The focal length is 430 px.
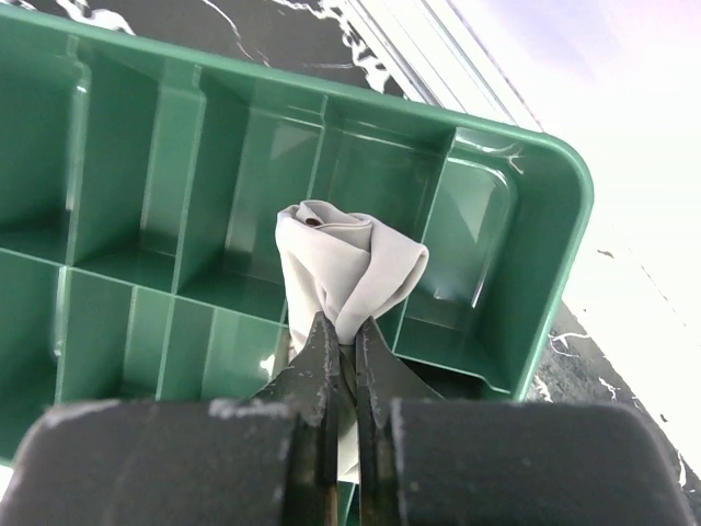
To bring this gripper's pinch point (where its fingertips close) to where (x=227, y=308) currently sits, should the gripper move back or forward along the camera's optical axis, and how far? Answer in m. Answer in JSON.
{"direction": "forward", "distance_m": 0.076}

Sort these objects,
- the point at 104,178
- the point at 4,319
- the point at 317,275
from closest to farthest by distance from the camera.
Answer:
the point at 317,275, the point at 104,178, the point at 4,319

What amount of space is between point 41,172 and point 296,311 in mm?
218

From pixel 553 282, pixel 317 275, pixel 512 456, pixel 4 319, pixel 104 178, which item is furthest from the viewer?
pixel 4 319

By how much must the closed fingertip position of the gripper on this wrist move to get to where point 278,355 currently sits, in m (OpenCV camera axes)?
(-0.040, 0.029, 0.087)

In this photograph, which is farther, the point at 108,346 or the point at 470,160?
the point at 108,346

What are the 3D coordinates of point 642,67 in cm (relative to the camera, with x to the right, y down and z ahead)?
(19.3, -13.5, 28.5)

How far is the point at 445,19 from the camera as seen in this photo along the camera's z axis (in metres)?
0.273

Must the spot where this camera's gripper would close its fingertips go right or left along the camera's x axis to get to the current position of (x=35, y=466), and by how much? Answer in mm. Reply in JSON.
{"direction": "left", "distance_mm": 22}

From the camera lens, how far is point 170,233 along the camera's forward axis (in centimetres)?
28.3

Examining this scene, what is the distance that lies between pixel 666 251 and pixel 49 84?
0.422m

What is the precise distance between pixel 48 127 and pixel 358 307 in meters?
0.247

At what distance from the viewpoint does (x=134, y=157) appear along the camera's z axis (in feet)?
0.841

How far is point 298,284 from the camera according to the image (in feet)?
0.440

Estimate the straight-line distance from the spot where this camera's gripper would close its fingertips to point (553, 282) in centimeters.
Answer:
10.0

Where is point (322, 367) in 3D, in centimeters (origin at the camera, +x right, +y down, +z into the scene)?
(-0.7, 2.2, 9.6)

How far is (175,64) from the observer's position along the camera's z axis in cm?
19.5

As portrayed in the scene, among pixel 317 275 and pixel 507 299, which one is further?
pixel 507 299

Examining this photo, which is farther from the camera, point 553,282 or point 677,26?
point 677,26

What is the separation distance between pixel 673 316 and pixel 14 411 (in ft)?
1.476

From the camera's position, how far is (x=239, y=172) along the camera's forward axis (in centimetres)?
27.1

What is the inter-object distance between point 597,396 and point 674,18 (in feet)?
0.830

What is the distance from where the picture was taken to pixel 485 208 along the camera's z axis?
0.861ft

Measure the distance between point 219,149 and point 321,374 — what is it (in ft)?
0.592

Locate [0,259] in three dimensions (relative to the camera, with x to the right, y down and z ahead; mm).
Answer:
(-205, -5, 246)

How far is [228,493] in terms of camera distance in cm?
3.4

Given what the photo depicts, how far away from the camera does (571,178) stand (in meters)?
0.183
